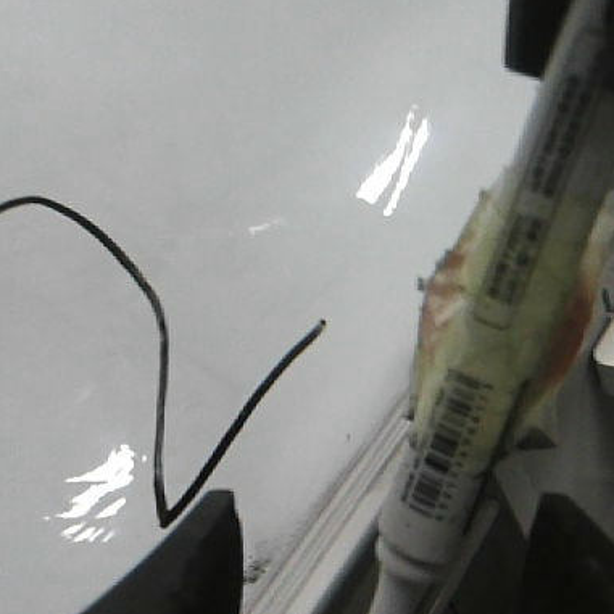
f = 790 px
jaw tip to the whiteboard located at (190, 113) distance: 0.194 metres.
